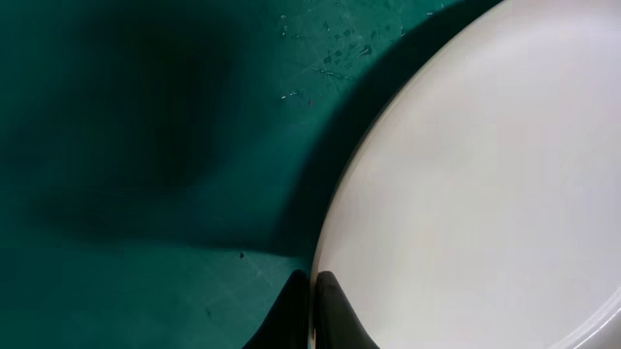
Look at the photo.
You're trying to reach the white plate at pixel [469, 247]. Move left or right?
=> right
The white plate — depth (m)? Roughly is fine.
=> 0.12 metres
